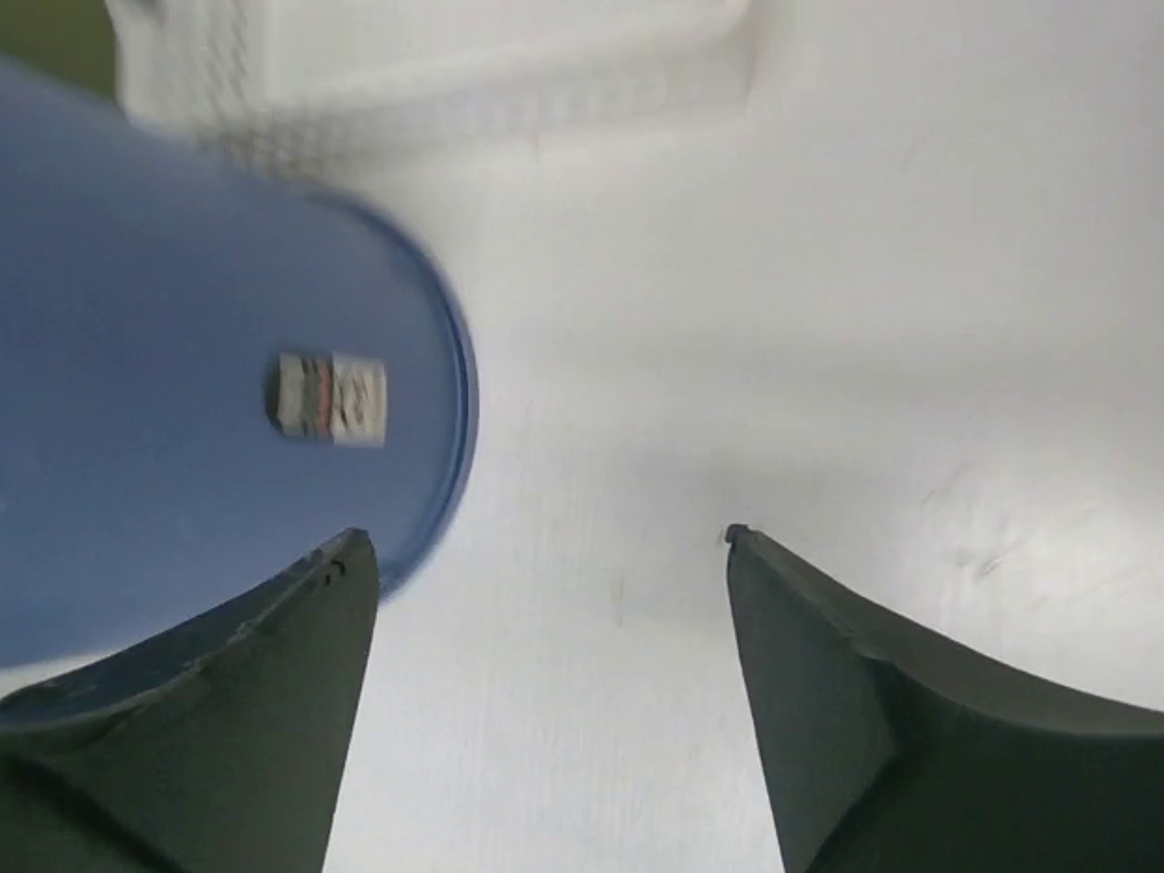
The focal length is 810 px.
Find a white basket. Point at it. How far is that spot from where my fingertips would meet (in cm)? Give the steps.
Where the fingertips would meet: at (556, 536), depth ≈ 14.9 cm
White basket: at (303, 83), depth ≈ 44.2 cm
Ahead = object depth - fingertip depth = 44.2 - 14.9 = 29.3 cm
Right of the fingertips ≈ -14.1 cm
Down from the fingertips ≈ -21.3 cm
Distance = √(ahead² + right² + down²) = √(29.3² + (-14.1)² + (-21.3)²) = 38.9 cm
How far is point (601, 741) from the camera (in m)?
0.37
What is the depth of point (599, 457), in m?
0.38
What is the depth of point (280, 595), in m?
0.11
